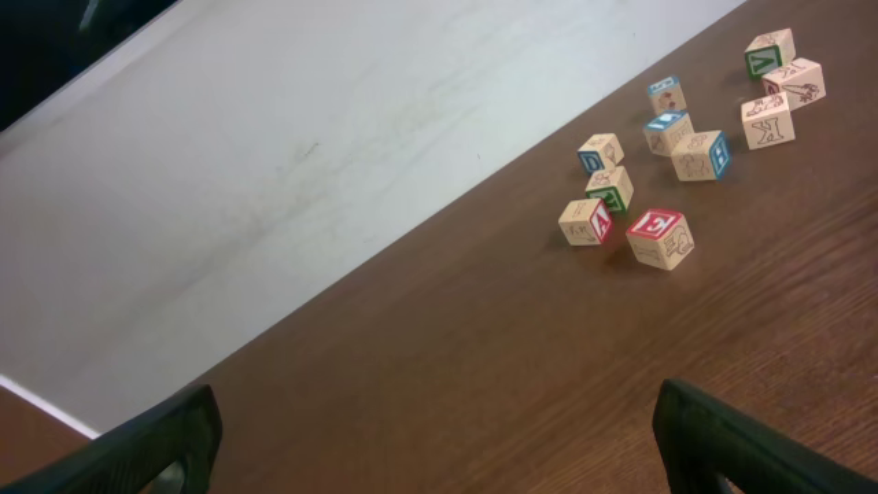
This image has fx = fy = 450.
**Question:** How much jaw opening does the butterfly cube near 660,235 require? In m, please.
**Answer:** 0.045 m

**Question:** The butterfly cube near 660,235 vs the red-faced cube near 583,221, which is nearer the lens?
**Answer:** the butterfly cube

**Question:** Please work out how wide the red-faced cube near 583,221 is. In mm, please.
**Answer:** 46 mm

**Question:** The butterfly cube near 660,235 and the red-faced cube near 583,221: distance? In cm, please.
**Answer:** 7.5 cm

